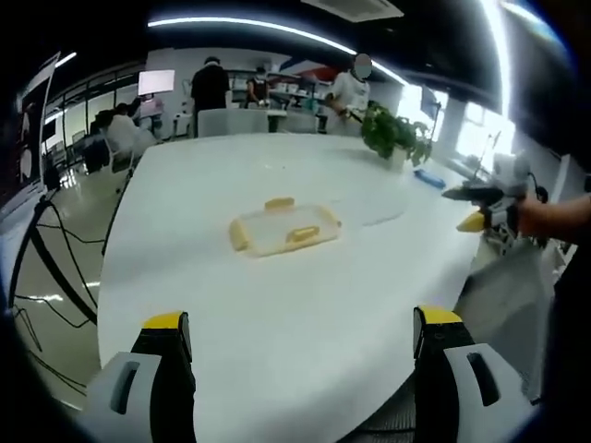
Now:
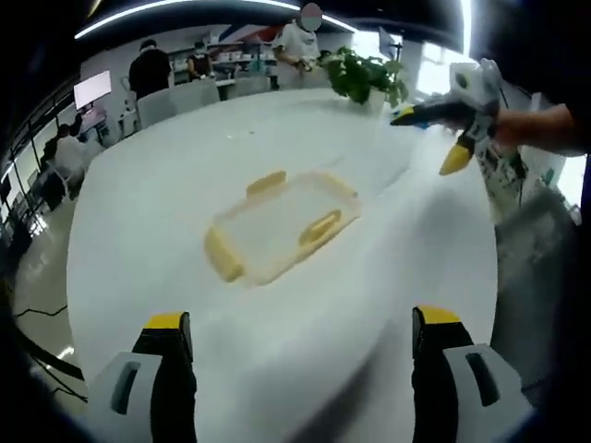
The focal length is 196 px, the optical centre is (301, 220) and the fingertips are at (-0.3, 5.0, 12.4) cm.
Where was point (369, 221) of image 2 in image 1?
[342, 242]
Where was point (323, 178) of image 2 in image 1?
[321, 209]
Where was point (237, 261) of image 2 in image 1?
[246, 240]
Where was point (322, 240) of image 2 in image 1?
[304, 244]
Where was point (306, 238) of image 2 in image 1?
[290, 238]
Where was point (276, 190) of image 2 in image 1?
[285, 209]
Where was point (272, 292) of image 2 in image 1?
[261, 262]
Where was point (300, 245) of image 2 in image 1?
[286, 241]
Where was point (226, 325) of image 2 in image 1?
[228, 278]
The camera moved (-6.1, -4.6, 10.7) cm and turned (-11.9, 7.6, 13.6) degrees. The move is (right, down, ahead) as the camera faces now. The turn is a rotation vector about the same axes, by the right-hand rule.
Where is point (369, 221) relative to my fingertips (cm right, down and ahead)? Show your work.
In image 1: (342, 242)
Lens distortion: small
With the camera's turn undone = (342, 242) rotated by (11.9, -7.6, -13.6) degrees = (315, 194)
Parallax in x = 315 - 369 = -54 px
Pixels from centre = 315 - 301 = 14 px
Depth = (focal length * move right - pixels from centre * move ahead) / parallax = (196 * (-6.1) - 14 * 10.7) / (-54) = (-1195.6 - 149.8) / (-54) = -1345.4 / (-54) = 24.9 cm
Right of the camera ≈ 9.1 cm
Down from the camera ≈ 0.0 cm
From the fingertips = (right, down, depth) - fingertips = (9.1, 0.0, 24.9) - (-0.3, 5.0, 12.4) = (9.4, -5.0, 12.5) cm
Would the fingertips close on that exact spot? no
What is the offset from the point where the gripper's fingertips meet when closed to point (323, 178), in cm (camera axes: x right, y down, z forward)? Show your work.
In image 1: (321, 209)
Lens distortion: small
With the camera's turn undone = (321, 209) rotated by (11.9, -7.6, -13.6) degrees = (287, 166)
Parallax in x = 287 - 323 = -36 px
Pixels from centre = 287 - 301 = -14 px
Depth = (focal length * move right - pixels from centre * move ahead) / parallax = (196 * (-6.1) - (-14) * 10.7) / (-36) = (-1195.6 - (-149.8)) / (-36) = -1045.8 / (-36) = 29.0 cm
Right of the camera ≈ 3.4 cm
Down from the camera ≈ -6.4 cm
From the fingertips = (right, down, depth) - fingertips = (3.4, -6.4, 29.0) - (-0.3, 5.0, 12.4) = (3.7, -11.4, 16.6) cm
Would the fingertips close on that exact spot? no
